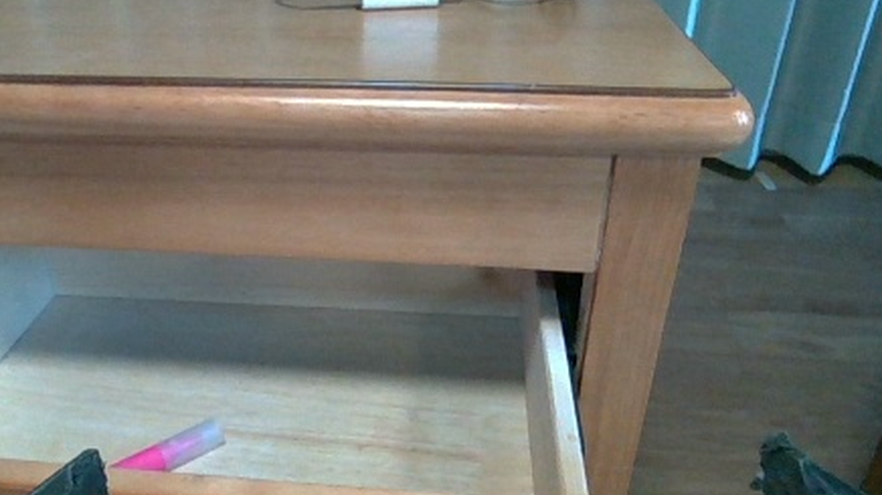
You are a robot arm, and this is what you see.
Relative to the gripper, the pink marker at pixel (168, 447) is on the left.
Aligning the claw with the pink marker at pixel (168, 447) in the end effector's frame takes 11 centimeters left and 22 centimeters down.
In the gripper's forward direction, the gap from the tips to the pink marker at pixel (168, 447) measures 26 centimeters.
